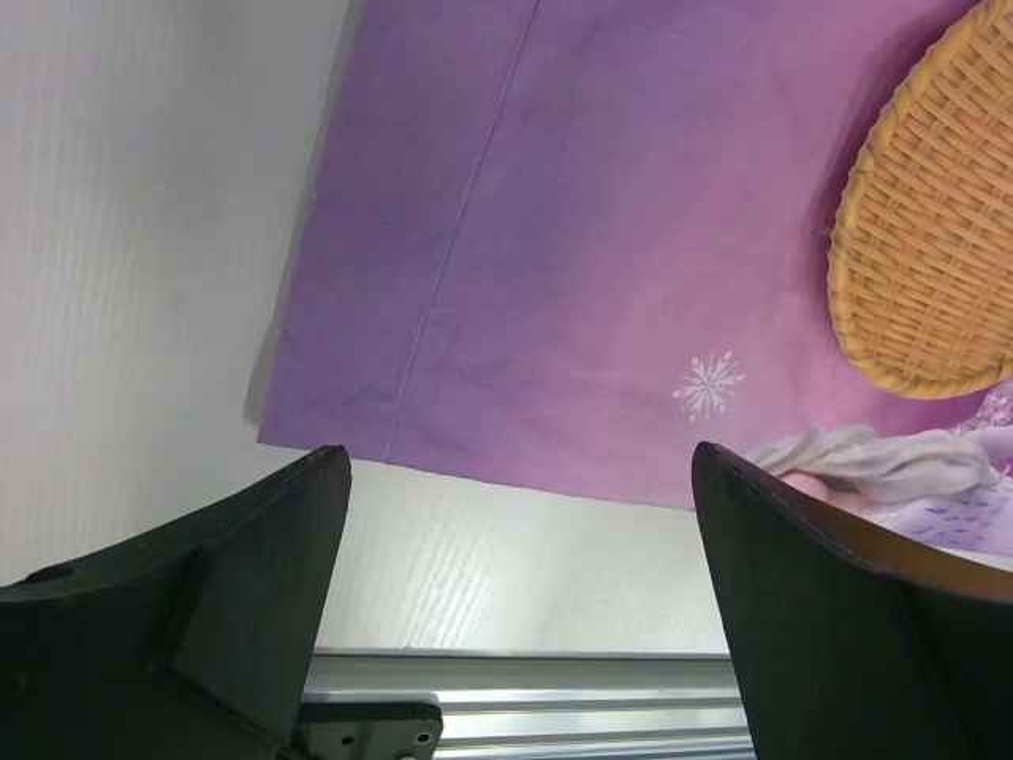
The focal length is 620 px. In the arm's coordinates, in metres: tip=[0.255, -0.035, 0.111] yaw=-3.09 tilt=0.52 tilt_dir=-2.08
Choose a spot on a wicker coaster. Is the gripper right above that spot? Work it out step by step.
Wicker coaster: at (923, 233)
Spot straight below the gripper: (447, 328)
Error right in the image ~ 0.208 m
Error up in the image ~ 0.023 m
Image right, in the arm's axes = (cos(yaw), sin(yaw)) = (cos(-3.09), sin(-3.09)) = (-0.999, -0.052)
Image up, in the arm's axes = (-sin(yaw), cos(yaw)) = (0.052, -0.999)
Move = error right * image right + error up * image up = 0.208 * (-0.999, -0.052) + 0.023 * (0.052, -0.999) = (-0.207, -0.034) m
Target = tip + move = (0.255, -0.035) + (-0.207, -0.034) = (0.048, -0.069) m
Distance to move = sqrt((-0.207)**2 + (-0.034)**2) = 0.210 m
Lined up (within 0.02 m)? 0.210 >= 0.02, so no
